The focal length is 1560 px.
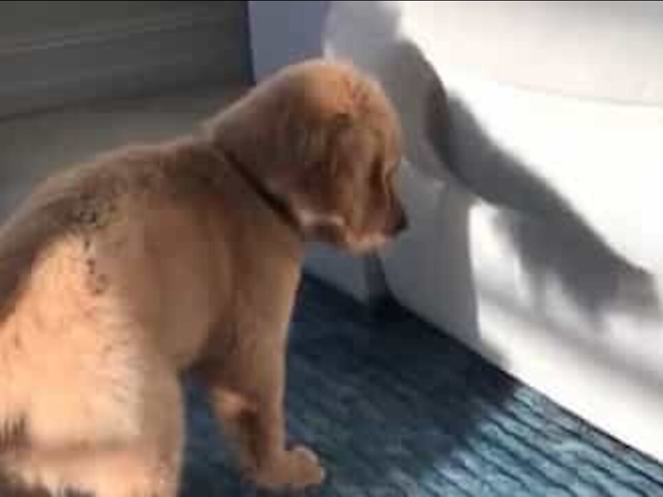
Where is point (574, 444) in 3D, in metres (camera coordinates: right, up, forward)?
(0.28, -0.23, 1.79)

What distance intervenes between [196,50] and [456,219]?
1619 mm

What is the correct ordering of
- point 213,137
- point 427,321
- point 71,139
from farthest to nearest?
point 71,139
point 427,321
point 213,137

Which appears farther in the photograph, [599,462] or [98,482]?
[599,462]

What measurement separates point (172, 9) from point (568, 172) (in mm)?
1839

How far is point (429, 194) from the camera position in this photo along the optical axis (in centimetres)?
192

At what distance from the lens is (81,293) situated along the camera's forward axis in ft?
4.50

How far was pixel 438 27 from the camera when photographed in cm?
194

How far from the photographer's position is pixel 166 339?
1.45 m

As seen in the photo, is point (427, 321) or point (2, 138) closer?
point (427, 321)

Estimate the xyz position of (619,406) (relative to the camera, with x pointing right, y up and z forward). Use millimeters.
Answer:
(316, -174, 1708)

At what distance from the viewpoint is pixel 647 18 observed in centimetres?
181

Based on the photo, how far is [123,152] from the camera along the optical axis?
1.57 metres

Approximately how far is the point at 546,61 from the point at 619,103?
0.21 m

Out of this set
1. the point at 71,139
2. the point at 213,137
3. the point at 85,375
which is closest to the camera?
the point at 85,375

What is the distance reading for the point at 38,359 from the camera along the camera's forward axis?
1347mm

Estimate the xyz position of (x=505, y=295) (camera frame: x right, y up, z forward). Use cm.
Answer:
(20, -5, 182)

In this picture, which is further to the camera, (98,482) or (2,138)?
(2,138)

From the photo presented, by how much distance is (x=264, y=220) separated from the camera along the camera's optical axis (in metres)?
1.60

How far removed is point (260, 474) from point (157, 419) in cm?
32

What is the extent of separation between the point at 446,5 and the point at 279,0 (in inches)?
19.2

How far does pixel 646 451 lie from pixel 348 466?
34cm

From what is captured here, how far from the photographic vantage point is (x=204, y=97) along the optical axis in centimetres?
326
